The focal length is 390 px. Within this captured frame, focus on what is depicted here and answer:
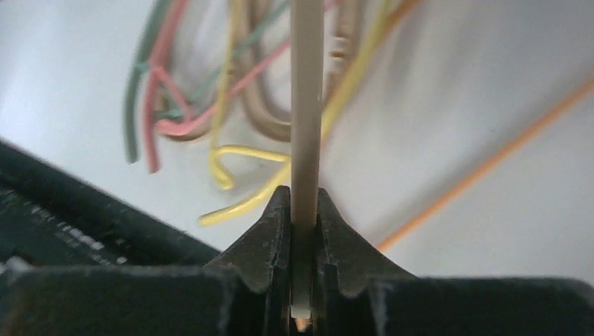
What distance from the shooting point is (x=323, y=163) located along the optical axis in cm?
26.7

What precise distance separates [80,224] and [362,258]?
327mm

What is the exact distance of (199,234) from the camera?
296 mm

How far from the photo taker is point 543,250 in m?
0.215

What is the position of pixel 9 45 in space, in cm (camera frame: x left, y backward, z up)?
(29.6, -40.2, 12.6)

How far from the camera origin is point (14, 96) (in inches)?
15.33

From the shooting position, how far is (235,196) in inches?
11.37

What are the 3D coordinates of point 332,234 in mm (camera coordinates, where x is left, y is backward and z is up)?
(-9, -97, -16)

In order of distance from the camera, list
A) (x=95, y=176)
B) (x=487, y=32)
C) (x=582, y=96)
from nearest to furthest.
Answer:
(x=582, y=96), (x=487, y=32), (x=95, y=176)

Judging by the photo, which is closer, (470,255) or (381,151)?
(470,255)

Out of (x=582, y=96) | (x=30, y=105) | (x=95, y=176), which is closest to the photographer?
(x=582, y=96)

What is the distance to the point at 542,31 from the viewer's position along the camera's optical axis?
225mm

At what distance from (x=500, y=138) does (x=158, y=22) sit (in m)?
0.271

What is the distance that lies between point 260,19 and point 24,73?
26.2 centimetres

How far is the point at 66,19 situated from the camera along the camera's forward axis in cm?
37.5

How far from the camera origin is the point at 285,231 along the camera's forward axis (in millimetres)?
101

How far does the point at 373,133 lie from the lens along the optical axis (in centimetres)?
25.6

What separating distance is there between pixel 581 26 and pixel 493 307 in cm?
25.6

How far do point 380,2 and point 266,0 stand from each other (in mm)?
87

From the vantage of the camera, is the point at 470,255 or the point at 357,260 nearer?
the point at 357,260

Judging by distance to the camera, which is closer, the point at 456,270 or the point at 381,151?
the point at 456,270

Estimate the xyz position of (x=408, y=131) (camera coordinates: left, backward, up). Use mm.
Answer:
(-72, -249, 24)

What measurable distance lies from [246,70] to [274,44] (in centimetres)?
2.8
